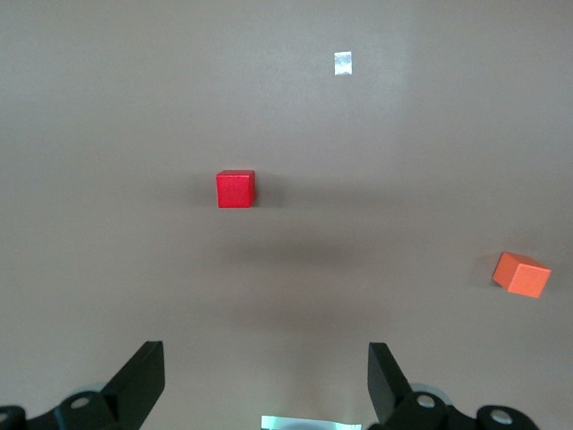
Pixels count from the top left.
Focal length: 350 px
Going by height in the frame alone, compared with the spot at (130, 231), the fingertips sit lower.
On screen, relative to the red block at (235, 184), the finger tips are lower.
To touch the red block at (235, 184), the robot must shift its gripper 2.6 inches to the left, 3.2 inches up and 13.6 inches forward.
